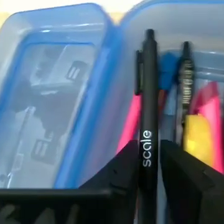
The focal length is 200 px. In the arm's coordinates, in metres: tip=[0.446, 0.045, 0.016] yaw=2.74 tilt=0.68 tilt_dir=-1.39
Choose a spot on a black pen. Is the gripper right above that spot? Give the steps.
Black pen: pixel (146, 118)
Spot straight below the gripper: (157, 147)
Gap right in the image ≈ 0.005 m (measured in the arm's xy plane; from this camera angle, the point appears left of the landing spot)
Gap up in the image ≈ 0.012 m
Image right, in the arm's axes = (cos(yaw), sin(yaw)) = (cos(2.74), sin(2.74)) = (-0.920, 0.391)
Image up, in the arm's axes = (-sin(yaw), cos(yaw)) = (-0.391, -0.920)
Move = gap right * image right + gap up * image up = 0.005 * (-0.920, 0.391) + 0.012 * (-0.391, -0.920) = (-0.009, -0.009) m
Target = tip + move = (0.446, 0.045) + (-0.009, -0.009) = (0.437, 0.036) m
Length of the move = sqrt((-0.009)^2 + (-0.009)^2) = 0.013 m
Lined up (within 0.02 m)? 0.013 < 0.02, so yes
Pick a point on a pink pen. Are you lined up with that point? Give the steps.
Pink pen: pixel (129, 131)
Spot straight below the gripper: (157, 147)
Gap right in the image ≈ -0.013 m
Gap up in the image ≈ 0.008 m
Image right, in the arm's axes = (cos(yaw), sin(yaw)) = (cos(2.74), sin(2.74)) = (-0.920, 0.391)
Image up, in the arm's axes = (-sin(yaw), cos(yaw)) = (-0.391, -0.920)
Move = gap right * image right + gap up * image up = -0.013 * (-0.920, 0.391) + 0.008 * (-0.391, -0.920) = (0.009, -0.012) m
Target = tip + move = (0.446, 0.045) + (0.009, -0.012) = (0.455, 0.033) m
Length of the move = sqrt(0.009^2 + (-0.012)^2) = 0.015 m
Lined up (within 0.02 m)? 0.015 < 0.02, so yes
